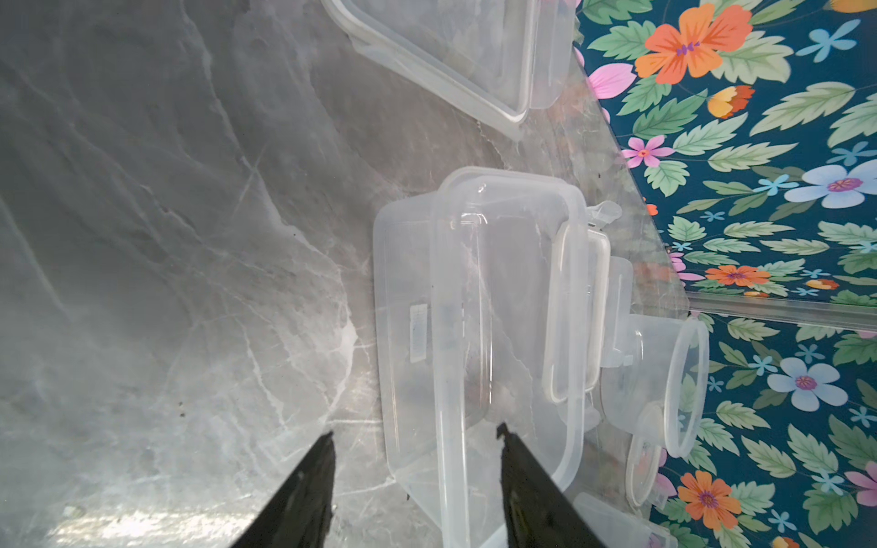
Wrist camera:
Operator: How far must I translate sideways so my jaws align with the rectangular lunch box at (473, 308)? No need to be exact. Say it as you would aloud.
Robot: four centimetres right
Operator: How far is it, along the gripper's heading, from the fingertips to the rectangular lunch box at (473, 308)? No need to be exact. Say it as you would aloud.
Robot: thirteen centimetres
